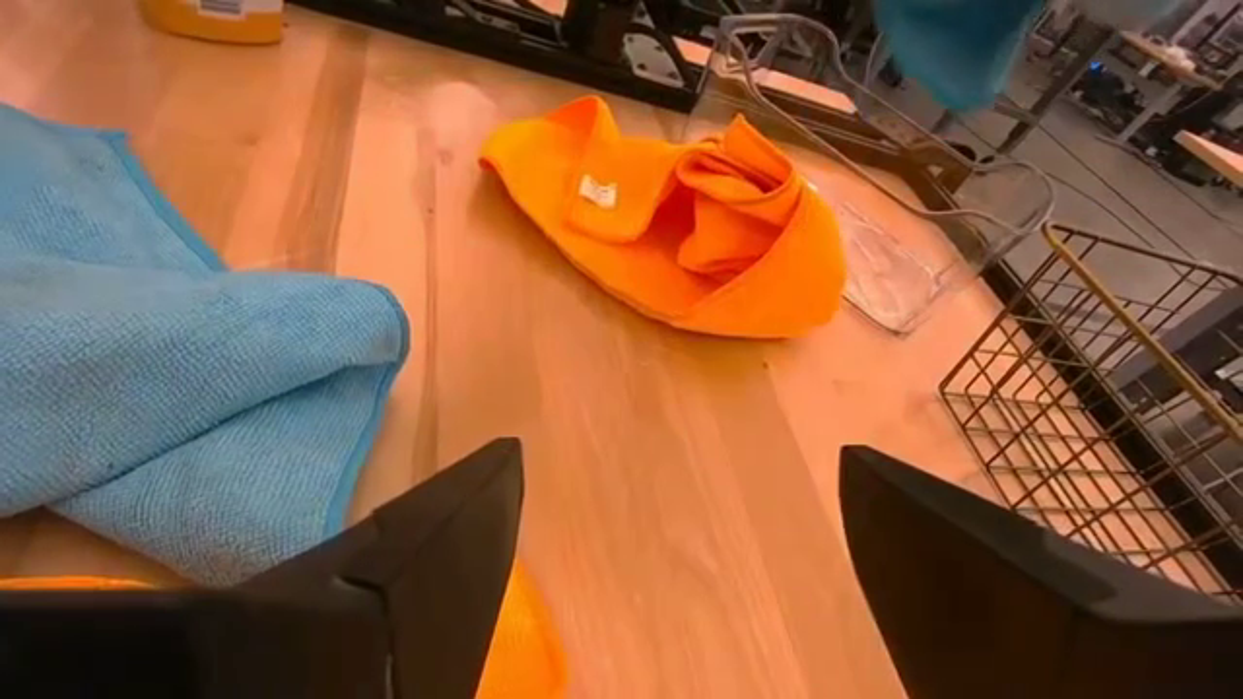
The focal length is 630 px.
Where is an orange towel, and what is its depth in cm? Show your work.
Location: (692, 224)
Edge pixels: (511, 196), (839, 240)
Span in pixels = sqrt((839 - 511)^2 + (240 - 196)^2) = 331 px
True span: about 18.8 cm
Depth = focal length * true span / span in pixels = 630 * 18.8 / 331 = 35.8 cm
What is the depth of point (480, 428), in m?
0.268
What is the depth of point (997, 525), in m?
0.075
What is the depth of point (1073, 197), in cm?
350.9
